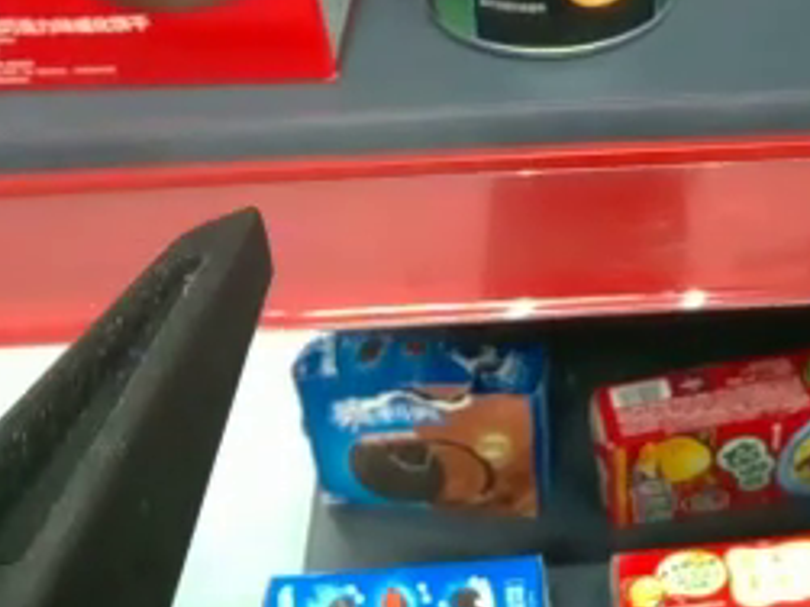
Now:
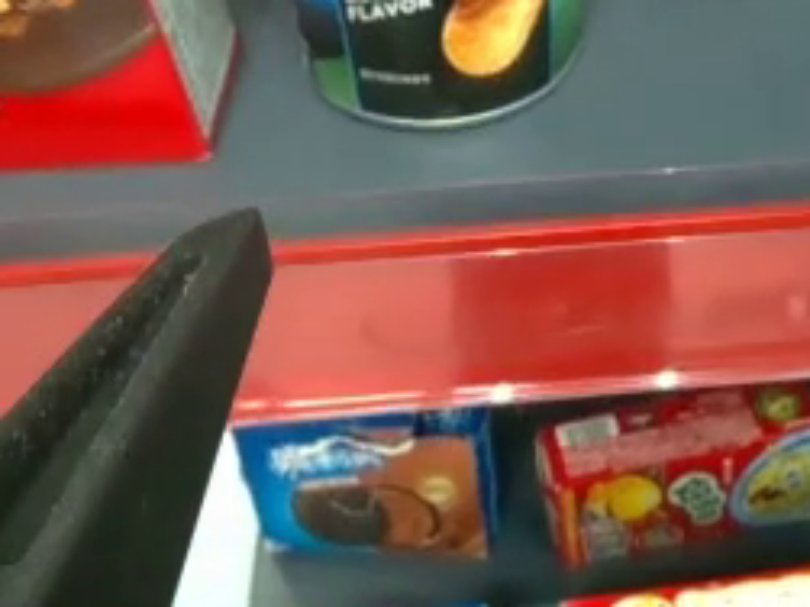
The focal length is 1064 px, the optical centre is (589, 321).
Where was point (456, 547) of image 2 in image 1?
[508, 504]
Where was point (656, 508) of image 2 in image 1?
[705, 471]
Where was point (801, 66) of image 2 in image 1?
out of view
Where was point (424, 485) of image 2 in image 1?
[480, 442]
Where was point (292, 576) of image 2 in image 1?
[346, 529]
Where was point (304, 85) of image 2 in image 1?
[421, 15]
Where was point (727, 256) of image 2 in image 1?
out of view
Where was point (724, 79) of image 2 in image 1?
out of view
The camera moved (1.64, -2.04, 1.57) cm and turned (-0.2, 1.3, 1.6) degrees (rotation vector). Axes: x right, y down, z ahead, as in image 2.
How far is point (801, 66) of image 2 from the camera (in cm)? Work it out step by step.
In image 1: out of view, so can't triangulate
Depth ≈ 24.7 cm
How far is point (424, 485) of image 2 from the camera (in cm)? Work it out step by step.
In image 1: (480, 442)
Lens distortion: small
Corrected for the turn = (480, 442) rotated by (0.2, -1.3, -1.6) degrees = (459, 442)
Parallax in y = 442 - 485 = -43 px
Pixels from centre = 442 - 321 = 121 px
Depth = (focal length * move down - pixels from centre * move ahead) / parallax = (1064 * (-2.04) - 121 * 1.57) / (-43) = (-2170.56 - 189.97) / (-43) = -2360.53 / (-43) = 54.9 cm
